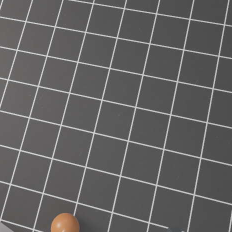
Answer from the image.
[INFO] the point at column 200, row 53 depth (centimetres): 41
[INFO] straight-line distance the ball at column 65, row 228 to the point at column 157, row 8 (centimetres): 40
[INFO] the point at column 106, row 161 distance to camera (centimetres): 37
